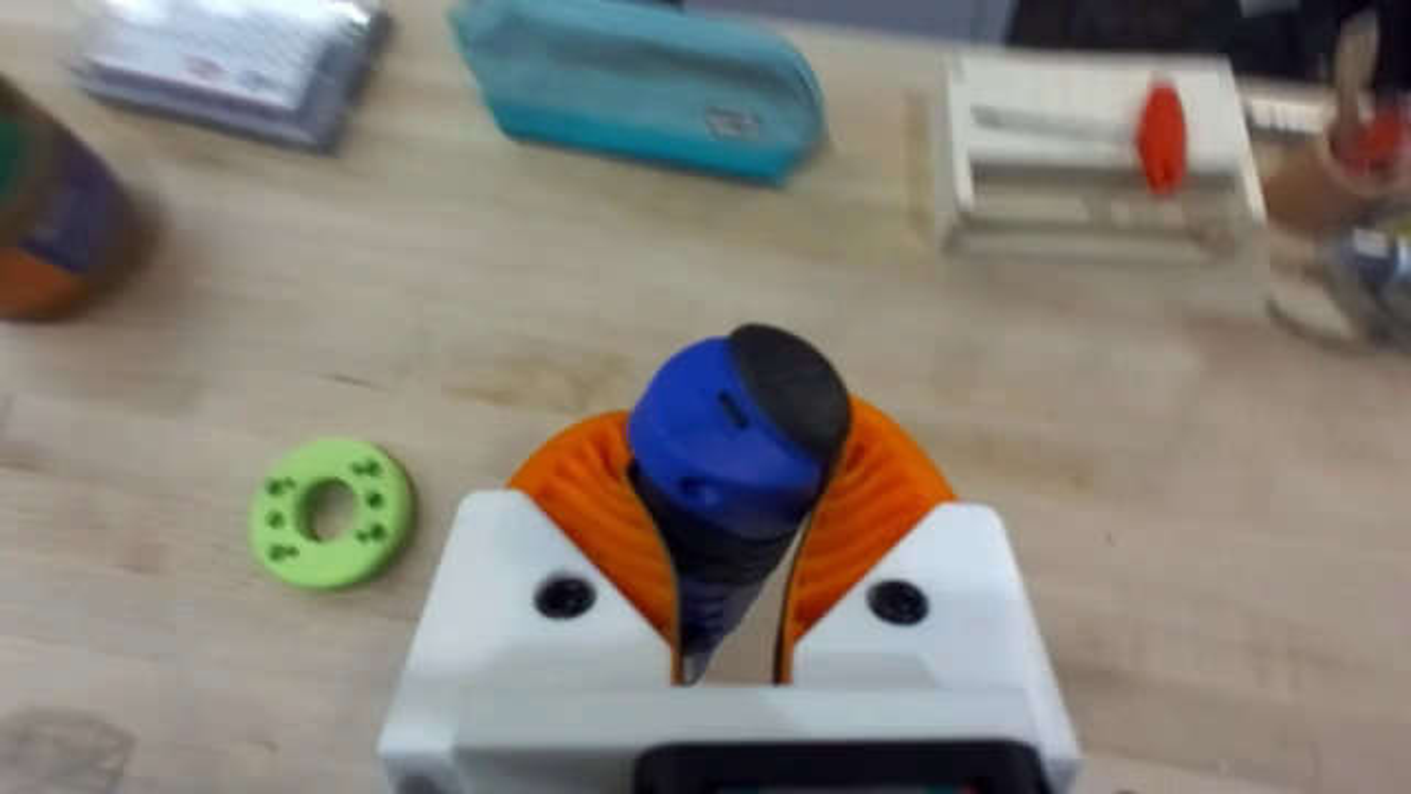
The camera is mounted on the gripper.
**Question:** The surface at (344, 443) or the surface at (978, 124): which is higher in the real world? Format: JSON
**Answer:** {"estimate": "surface at (978, 124)"}

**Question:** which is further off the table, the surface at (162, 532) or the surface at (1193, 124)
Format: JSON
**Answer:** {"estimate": "surface at (1193, 124)"}

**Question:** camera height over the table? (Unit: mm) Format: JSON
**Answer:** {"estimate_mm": 487}

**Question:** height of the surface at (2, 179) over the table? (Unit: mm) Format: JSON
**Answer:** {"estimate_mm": 109}

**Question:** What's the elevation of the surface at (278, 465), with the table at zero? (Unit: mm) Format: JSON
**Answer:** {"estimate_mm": 19}

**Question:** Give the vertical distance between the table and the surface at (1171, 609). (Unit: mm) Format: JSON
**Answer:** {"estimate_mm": 0}

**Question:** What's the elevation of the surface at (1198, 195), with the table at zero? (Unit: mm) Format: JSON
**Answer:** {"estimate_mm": 48}

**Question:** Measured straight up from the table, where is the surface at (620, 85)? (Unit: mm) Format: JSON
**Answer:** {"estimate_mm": 62}

